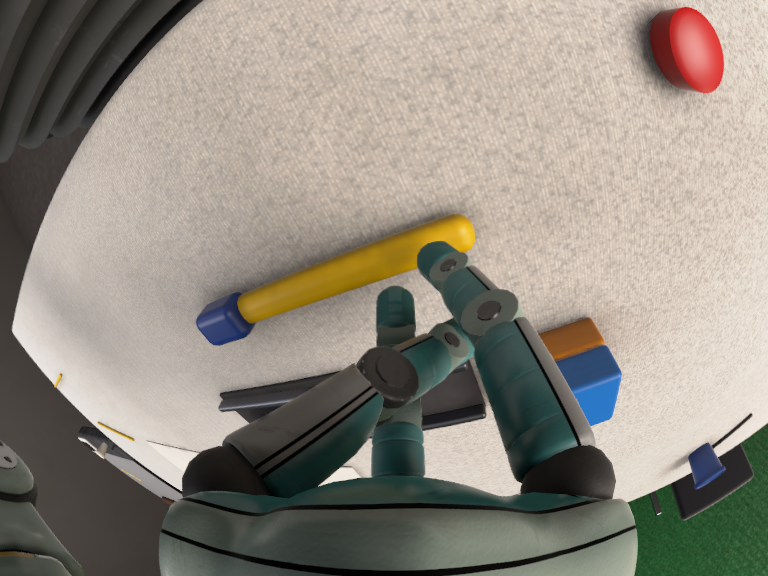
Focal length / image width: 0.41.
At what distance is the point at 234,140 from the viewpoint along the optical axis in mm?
154

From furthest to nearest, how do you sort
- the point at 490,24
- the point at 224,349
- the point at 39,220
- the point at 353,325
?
1. the point at 39,220
2. the point at 224,349
3. the point at 353,325
4. the point at 490,24

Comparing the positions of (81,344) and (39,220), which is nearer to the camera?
(81,344)

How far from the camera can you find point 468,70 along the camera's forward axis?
126 mm

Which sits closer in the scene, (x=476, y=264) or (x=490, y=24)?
(x=490, y=24)

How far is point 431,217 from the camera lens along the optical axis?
0.173 metres

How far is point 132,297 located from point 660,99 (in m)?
0.441

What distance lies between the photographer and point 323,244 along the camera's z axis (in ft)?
0.620

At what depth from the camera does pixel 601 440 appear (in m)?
0.306

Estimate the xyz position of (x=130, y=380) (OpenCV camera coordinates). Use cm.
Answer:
(-36.0, 13.1, 33.1)

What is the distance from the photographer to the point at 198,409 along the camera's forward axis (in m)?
0.335

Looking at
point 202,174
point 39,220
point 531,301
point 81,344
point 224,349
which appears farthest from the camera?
point 39,220

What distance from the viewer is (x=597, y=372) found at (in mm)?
161

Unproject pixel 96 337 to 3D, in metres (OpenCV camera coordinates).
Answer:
(-0.379, 0.065, 0.289)

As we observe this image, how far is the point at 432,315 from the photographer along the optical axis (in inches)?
8.34

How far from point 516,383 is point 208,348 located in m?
0.279

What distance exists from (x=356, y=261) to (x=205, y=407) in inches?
12.00

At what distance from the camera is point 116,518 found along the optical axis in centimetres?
126.8

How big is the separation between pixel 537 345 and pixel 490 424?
260 millimetres

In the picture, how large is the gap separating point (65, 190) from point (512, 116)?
364 mm

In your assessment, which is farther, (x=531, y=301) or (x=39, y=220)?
(x=39, y=220)

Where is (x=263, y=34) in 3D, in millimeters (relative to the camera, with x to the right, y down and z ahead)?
(-64, -134, 119)

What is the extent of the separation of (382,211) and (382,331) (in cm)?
7.4
